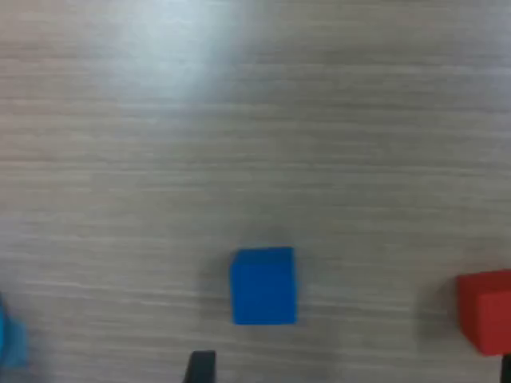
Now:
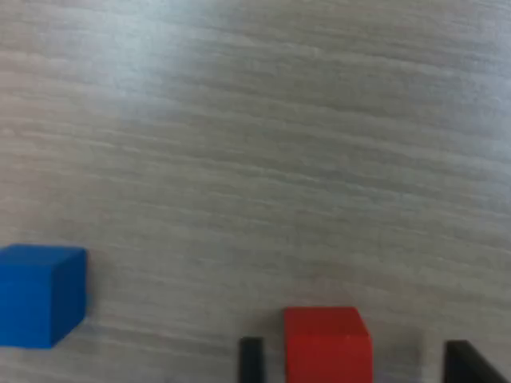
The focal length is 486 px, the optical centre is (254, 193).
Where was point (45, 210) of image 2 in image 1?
[257, 220]
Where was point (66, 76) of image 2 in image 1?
[265, 114]
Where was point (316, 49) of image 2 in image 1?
[467, 67]
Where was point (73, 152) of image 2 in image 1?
[275, 173]
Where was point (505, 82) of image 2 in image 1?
out of view
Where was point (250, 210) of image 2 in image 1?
[421, 202]
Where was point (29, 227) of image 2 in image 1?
[246, 235]
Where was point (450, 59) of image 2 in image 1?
out of view
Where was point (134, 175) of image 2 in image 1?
[325, 185]
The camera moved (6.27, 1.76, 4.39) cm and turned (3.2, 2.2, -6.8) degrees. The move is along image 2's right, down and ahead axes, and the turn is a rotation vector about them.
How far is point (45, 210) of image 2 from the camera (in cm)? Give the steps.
In image 1: (257, 220)
Lens distortion: small
Corrected for the turn = (257, 220) rotated by (-3.2, -2.2, 6.8) degrees = (233, 246)
Disparity in x = 233 − 45 = 188 px
Pixels from centre = 233 − 254 = -21 px
Depth = (focal length × move right − pixels from centre × move ahead) / disparity = (486 × 6.27 − (-21) × 4.39) / 188 = (3047.22 − (-92.19)) / 188 = 3139.41 / 188 = 16.7 cm
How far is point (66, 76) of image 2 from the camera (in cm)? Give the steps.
In image 1: (265, 114)
Lens distortion: small
Corrected for the turn = (265, 114) rotated by (-3.2, -2.2, 6.8) degrees = (254, 142)
Disparity in x = 254 − 66 = 188 px
Pixels from centre = 254 − 254 = 0 px
Depth = (focal length × move right − pixels from centre × move ahead) / disparity = (486 × 6.27 − 0 × 4.39) / 188 = (3047.22 − 0) / 188 = 3047.22 / 188 = 16.2 cm
